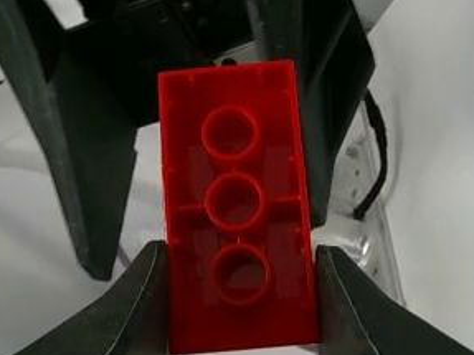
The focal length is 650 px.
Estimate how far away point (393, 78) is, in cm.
66.8
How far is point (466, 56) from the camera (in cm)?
56.2
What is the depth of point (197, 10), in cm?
24.0
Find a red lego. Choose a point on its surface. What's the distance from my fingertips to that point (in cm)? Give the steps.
Where the fingertips would meet: pixel (247, 256), depth ≈ 14.9 cm
Red lego: pixel (235, 177), depth ≈ 13.8 cm
Ahead = object depth - fingertip depth = 13.8 - 14.9 = -1.1 cm
Right of the fingertips ≈ -0.2 cm
Down from the fingertips ≈ -1.8 cm
Distance = √(ahead² + right² + down²) = √((-1.1)² + (-0.2)² + (-1.8)²) = 2.1 cm
